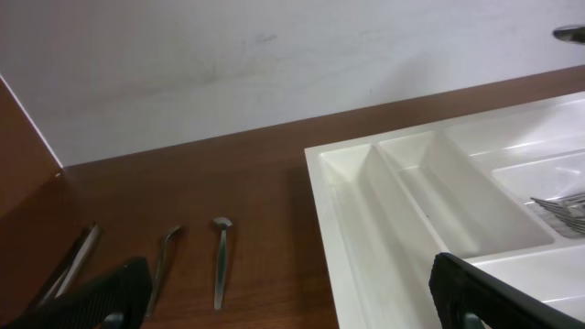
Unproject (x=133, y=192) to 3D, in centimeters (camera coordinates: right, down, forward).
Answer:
(-27.3, 4.9, 50.6)

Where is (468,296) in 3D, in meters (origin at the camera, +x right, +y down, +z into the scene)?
(0.046, 0.034, 0.076)

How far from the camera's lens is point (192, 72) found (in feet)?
1.877

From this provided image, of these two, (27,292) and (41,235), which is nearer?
(27,292)

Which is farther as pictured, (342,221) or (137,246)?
(137,246)

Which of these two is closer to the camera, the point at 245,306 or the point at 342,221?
the point at 245,306

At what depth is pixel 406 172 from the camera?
15.92 inches

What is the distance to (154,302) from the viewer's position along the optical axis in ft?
0.993

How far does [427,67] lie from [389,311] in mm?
486

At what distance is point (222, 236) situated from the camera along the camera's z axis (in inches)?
14.45

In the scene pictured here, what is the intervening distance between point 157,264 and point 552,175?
444mm

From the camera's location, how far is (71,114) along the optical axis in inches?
23.92

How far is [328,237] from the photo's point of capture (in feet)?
0.902

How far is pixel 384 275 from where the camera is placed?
0.283 metres

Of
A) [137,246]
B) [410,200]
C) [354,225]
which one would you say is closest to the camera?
[410,200]

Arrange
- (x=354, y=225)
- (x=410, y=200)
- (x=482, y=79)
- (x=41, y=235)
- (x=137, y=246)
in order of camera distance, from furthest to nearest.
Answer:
(x=482, y=79) → (x=41, y=235) → (x=137, y=246) → (x=354, y=225) → (x=410, y=200)

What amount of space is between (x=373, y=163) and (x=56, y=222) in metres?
0.504

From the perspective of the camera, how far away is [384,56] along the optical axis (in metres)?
0.564

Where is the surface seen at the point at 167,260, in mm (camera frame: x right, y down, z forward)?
(-148, 114, 352)

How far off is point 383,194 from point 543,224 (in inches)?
6.35

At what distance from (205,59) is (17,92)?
1.262 feet

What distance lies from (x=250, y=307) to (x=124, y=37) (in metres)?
0.524

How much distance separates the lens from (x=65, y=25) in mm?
529
